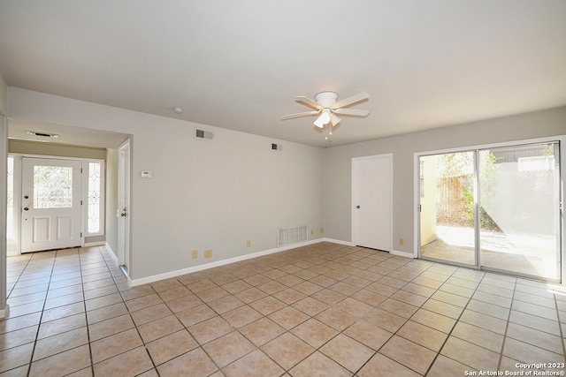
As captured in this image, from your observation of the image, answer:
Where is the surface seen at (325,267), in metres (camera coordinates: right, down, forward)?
(0.74, 1.41, 4.20)

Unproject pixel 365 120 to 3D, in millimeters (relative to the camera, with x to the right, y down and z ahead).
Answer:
(1354, -1115, 3881)

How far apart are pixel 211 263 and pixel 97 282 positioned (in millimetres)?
1642

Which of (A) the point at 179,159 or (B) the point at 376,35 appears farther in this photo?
(A) the point at 179,159

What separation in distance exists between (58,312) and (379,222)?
5492 millimetres

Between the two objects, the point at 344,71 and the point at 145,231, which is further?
the point at 145,231

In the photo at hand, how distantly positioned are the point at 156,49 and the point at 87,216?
543 centimetres

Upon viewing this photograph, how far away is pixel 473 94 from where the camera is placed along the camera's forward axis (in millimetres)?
2863

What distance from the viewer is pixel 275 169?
5.27 metres

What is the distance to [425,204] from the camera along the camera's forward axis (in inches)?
187

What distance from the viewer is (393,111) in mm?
3469

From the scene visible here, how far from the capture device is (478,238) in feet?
13.5

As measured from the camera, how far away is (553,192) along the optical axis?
3521mm

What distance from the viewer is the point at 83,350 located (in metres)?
2.05

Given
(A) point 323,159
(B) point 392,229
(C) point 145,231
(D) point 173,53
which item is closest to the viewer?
(D) point 173,53

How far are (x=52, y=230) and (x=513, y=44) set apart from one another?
7956 mm

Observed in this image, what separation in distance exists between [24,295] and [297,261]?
392 cm

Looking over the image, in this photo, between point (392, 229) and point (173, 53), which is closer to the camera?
point (173, 53)

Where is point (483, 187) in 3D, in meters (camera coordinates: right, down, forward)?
(3.46, -0.02, 4.10)

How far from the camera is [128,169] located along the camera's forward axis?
143 inches

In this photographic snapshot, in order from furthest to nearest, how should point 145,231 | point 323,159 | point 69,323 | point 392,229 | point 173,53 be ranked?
1. point 323,159
2. point 392,229
3. point 145,231
4. point 69,323
5. point 173,53

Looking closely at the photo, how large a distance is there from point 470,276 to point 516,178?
174 centimetres

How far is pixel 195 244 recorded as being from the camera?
402 centimetres
